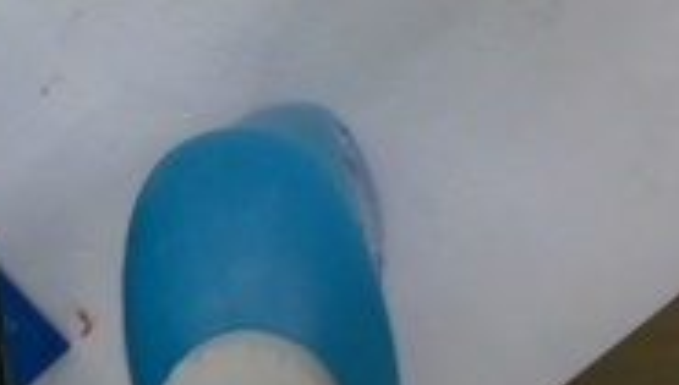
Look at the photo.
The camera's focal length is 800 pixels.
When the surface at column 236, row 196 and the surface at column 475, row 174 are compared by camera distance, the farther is the surface at column 475, row 174.
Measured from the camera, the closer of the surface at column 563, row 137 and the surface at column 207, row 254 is the surface at column 207, row 254.
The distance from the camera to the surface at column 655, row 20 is 30.0 cm.
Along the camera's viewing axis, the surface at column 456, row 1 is 30.0 cm out.
